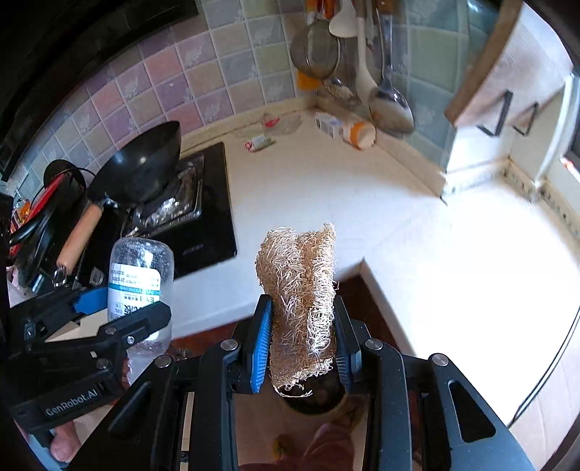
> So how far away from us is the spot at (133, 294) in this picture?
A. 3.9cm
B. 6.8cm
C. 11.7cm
C
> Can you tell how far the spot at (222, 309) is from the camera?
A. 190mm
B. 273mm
B
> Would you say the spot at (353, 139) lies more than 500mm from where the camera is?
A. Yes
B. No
B
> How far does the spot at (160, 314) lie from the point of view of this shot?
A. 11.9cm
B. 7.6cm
A
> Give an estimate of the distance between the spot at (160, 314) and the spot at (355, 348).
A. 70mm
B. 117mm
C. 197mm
B
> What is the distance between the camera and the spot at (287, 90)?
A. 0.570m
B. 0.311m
A
